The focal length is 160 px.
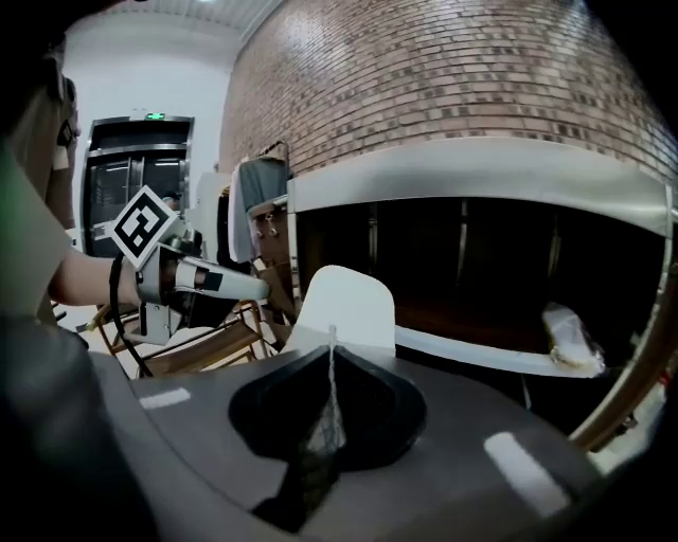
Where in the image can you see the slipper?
[373,415]

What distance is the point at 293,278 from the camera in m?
0.381

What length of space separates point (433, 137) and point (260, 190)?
870 millimetres

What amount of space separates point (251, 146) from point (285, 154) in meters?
1.121

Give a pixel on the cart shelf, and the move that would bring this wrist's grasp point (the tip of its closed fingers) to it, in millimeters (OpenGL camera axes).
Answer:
(467, 356), offset (219, -91, -90)

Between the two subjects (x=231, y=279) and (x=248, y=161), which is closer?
(x=231, y=279)

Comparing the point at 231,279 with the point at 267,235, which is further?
the point at 267,235

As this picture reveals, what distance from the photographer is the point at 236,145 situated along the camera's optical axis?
5.270 feet

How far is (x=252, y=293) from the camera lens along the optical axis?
6.64 inches

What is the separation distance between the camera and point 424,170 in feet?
0.580

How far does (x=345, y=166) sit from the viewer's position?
0.246m

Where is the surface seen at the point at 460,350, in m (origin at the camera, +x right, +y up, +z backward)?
(0.203, -0.138, -0.206)

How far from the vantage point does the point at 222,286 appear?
0.489 feet

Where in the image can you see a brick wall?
[478,73]

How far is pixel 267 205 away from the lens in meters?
0.411

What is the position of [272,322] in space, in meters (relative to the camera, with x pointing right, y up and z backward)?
(-0.231, -0.200, -0.538)

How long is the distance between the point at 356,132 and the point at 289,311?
0.917 metres

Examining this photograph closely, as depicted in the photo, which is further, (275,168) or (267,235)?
(275,168)

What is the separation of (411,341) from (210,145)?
147.76 inches

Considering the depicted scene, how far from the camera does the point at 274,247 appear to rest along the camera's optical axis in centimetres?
46.9
